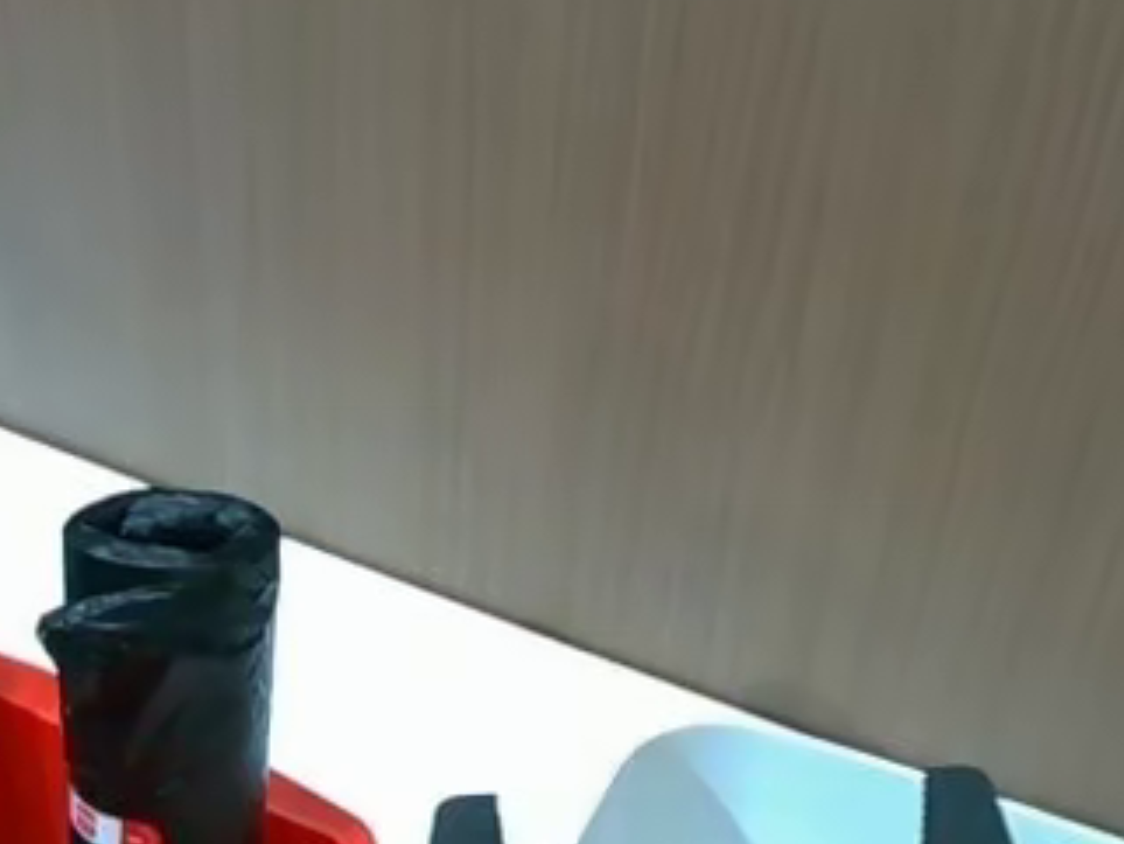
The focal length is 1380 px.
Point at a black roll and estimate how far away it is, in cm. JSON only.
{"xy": [155, 642], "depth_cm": 29.6}
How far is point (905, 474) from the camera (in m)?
0.447
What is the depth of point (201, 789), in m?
0.320
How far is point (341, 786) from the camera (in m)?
0.469
